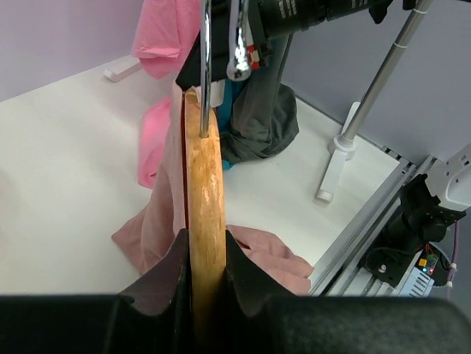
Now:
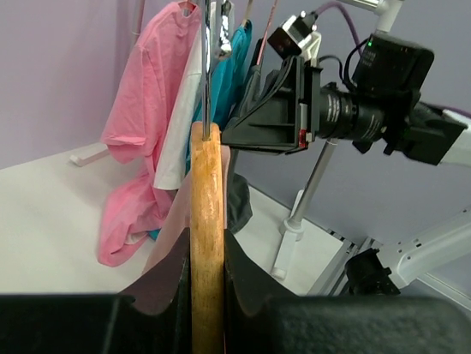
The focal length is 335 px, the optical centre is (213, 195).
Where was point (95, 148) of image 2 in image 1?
[128, 61]
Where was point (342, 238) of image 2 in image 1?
[398, 157]
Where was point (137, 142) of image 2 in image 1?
[171, 54]
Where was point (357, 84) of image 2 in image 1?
moved
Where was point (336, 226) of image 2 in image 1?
[393, 143]
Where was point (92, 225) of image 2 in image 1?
[131, 146]
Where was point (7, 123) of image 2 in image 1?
[34, 37]
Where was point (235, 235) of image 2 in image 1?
[280, 154]
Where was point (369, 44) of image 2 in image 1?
moved
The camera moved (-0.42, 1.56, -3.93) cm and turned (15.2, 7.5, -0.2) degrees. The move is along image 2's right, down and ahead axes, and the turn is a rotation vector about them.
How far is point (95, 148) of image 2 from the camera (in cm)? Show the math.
In image 1: (128, 61)
Lens distortion: small
Without the rotation = (128, 61) rotated by (-15.2, -7.5, 0.2) degrees = (87, 153)
Shift in x = 87 - 95 = -8 px, too small to triangulate
Estimated depth: about 90.5 cm
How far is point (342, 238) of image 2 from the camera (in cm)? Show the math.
In image 1: (398, 157)
Lens distortion: small
Without the rotation = (398, 157) rotated by (-15.2, -7.5, 0.2) degrees = (345, 247)
Shift in y = 247 - 238 = 9 px, too small to triangulate
Estimated depth: about 91.6 cm
